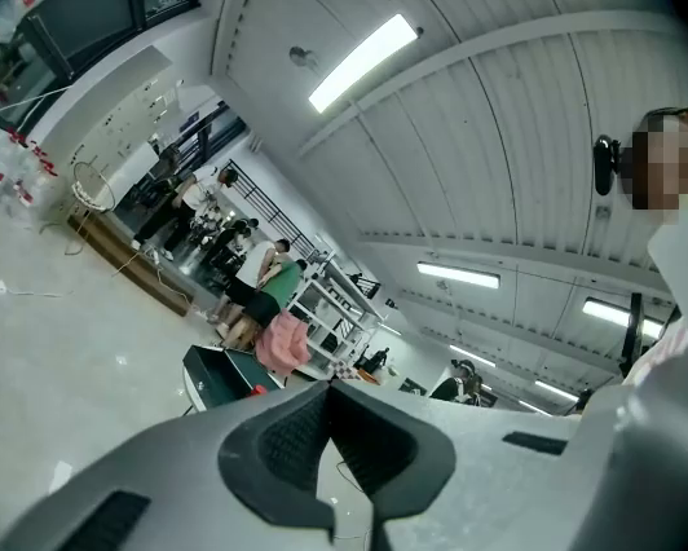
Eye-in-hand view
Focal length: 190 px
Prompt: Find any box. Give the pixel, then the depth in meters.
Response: (216, 373), 0.47 m

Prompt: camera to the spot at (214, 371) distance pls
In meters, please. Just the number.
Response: 0.47

